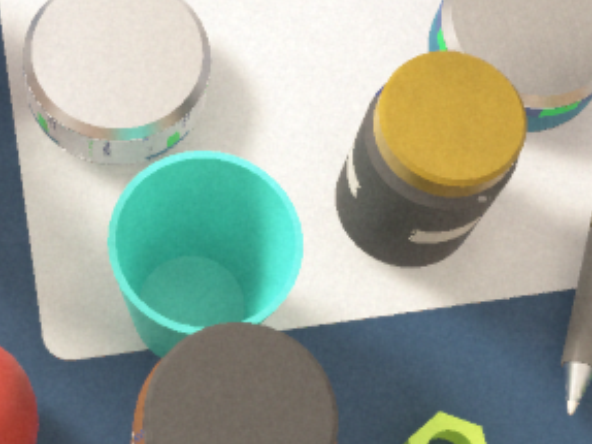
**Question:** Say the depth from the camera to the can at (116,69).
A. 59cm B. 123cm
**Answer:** A

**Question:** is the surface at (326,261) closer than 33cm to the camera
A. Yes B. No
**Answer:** B

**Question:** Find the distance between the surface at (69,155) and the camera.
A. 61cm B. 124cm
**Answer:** A

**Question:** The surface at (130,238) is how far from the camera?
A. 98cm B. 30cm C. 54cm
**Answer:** C

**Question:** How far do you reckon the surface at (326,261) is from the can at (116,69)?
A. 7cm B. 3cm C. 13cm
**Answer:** C

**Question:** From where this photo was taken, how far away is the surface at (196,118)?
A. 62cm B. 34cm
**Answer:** A

